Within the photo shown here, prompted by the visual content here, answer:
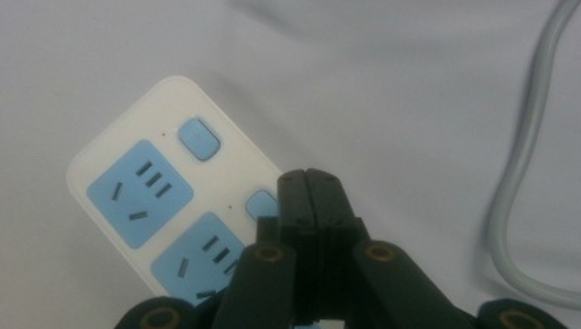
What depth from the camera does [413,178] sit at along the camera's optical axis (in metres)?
0.171

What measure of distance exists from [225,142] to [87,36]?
111mm

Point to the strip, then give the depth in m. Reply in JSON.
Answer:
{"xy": [145, 183], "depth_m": 0.139}

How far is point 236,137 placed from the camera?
0.143 meters

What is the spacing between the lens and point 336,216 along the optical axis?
0.084 meters

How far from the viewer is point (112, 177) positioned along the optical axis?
0.139 meters

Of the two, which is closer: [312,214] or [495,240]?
[312,214]

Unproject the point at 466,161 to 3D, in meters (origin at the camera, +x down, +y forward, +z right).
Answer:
(-0.001, 0.172, 0.087)

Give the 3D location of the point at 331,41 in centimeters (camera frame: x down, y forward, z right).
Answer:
(-6.5, 18.3, 2.1)

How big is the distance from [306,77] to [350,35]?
0.109 feet

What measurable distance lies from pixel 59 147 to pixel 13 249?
0.055 m

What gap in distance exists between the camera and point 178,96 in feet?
0.480

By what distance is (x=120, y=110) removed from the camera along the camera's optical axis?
175 mm

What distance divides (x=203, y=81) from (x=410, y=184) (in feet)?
0.385

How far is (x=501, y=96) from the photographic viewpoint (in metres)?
0.178

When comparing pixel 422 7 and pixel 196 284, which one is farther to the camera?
pixel 422 7

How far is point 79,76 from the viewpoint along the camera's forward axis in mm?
178
